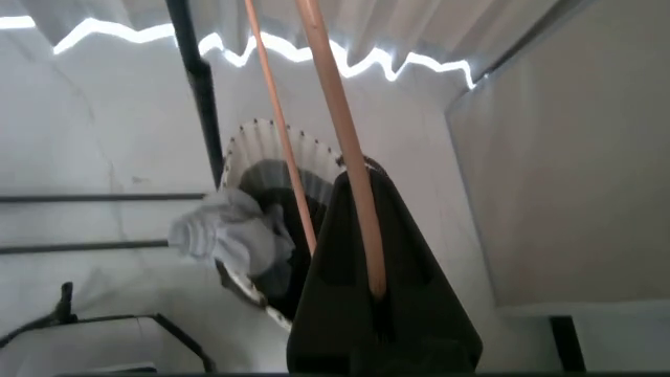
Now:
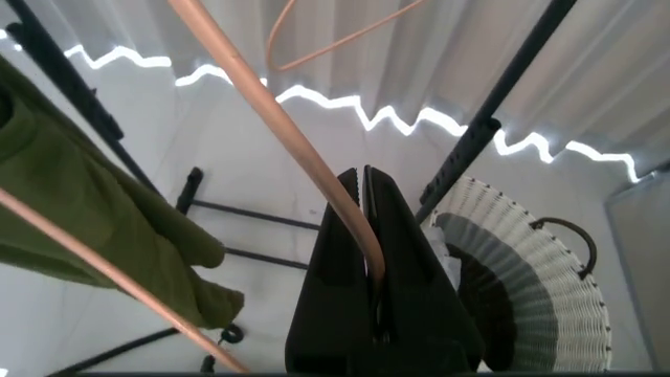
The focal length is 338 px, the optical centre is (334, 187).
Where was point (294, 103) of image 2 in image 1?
[93, 42]
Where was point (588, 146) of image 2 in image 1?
[428, 57]
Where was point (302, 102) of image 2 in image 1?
[102, 39]
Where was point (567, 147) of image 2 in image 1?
[408, 60]
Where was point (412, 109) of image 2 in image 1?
[234, 35]
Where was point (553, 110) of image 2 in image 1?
[386, 22]
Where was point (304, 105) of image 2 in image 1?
[106, 43]
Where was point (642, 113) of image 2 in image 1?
[466, 18]
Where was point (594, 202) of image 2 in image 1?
[436, 114]
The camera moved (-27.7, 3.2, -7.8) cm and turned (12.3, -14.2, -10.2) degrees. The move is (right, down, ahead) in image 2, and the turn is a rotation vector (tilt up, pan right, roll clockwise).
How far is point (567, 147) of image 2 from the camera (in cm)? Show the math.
Match in image 1: (408, 60)
Lens distortion: small
With the camera's turn undone = (408, 60) rotated by (-12.3, 14.2, 10.2) degrees = (513, 153)
Parallax in x = 513 - 567 = -54 px
Pixels from centre = 513 - 334 = 179 px
Depth = (focal length * move right - pixels from centre * move ahead) / parallax = (338 * (-27.7) - 179 * (-7.8)) / (-54) = (-9362.6 - (-1396.2)) / (-54) = -7966.4 / (-54) = 147.5 cm
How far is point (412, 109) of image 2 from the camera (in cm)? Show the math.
Match in image 1: (234, 35)
Lens distortion: small
With the camera's turn undone = (234, 35) rotated by (-12.3, 14.2, 10.2) degrees = (343, 112)
Parallax in x = 343 - 412 = -69 px
Pixels from centre = 343 - 334 = 9 px
Depth = (focal length * move right - pixels from centre * move ahead) / parallax = (338 * (-27.7) - 9 * (-7.8)) / (-69) = (-9362.6 - (-70.2)) / (-69) = -9292.4 / (-69) = 134.7 cm
